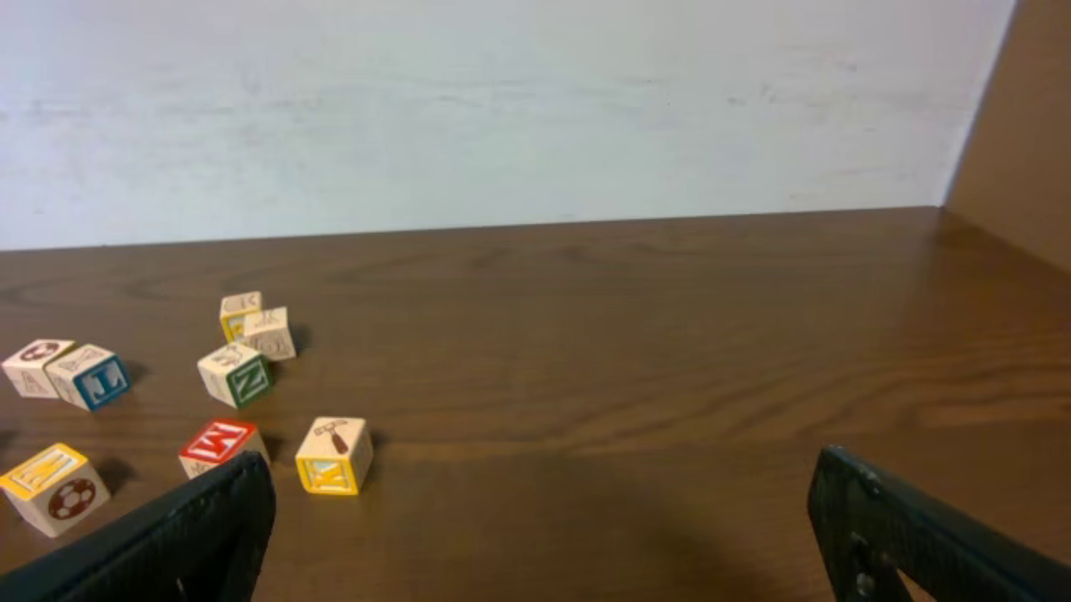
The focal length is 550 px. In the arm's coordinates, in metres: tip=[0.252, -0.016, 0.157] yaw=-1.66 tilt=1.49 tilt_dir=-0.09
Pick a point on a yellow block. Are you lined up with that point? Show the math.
Yellow block: pixel (35, 475)
Going straight down, the gripper lands: below the picture
Gap right in the picture ≈ -0.259 m
Gap up in the picture ≈ 0.130 m
Picture right, in the arm's axes = (cos(yaw), sin(yaw)) = (cos(-1.66), sin(-1.66)) = (-0.089, -0.996)
Picture up, in the arm's axes = (-sin(yaw), cos(yaw)) = (0.996, -0.089)
Move = gap right × picture right + gap up × picture up = -0.259 × (-0.089, -0.996) + 0.130 × (0.996, -0.089) = (0.153, 0.246) m
Target = tip + move = (0.252, -0.016) + (0.153, 0.246) = (0.405, 0.230) m
Length of the move = √(0.153² + 0.246²) = 0.290 m
Lined up (within 0.02 m)? 0.290 ≥ 0.02, so no
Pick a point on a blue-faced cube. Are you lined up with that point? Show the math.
Blue-faced cube: pixel (87, 373)
Going straight down, the gripper lands: below the picture
Gap right in the picture ≈ -0.296 m
Gap up in the picture ≈ 0.216 m
Picture right, in the arm's axes = (cos(yaw), sin(yaw)) = (cos(-1.66), sin(-1.66)) = (-0.089, -0.996)
Picture up, in the arm's axes = (-sin(yaw), cos(yaw)) = (0.996, -0.089)
Move = gap right × picture right + gap up × picture up = -0.296 × (-0.089, -0.996) + 0.216 × (0.996, -0.089) = (0.241, 0.276) m
Target = tip + move = (0.252, -0.016) + (0.241, 0.276) = (0.493, 0.260) m
Length of the move = √(0.241² + 0.276²) = 0.366 m
Lined up (within 0.02 m)? 0.366 ≥ 0.02, so no
